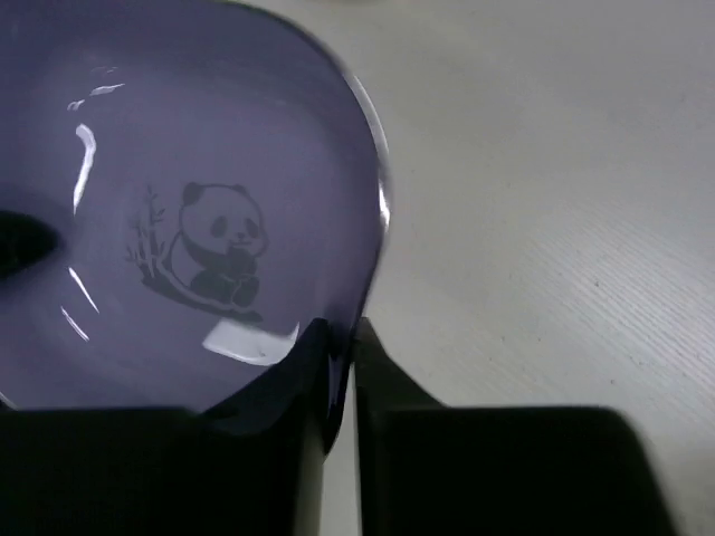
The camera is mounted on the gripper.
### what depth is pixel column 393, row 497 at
3 cm

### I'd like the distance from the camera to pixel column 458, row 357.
27 cm

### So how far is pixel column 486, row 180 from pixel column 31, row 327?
25 cm

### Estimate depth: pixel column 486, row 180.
28 cm

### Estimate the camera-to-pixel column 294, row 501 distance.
6 cm

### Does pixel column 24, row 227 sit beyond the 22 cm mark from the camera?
No

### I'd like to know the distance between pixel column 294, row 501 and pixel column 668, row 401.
26 cm

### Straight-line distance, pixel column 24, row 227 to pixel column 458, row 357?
23 cm

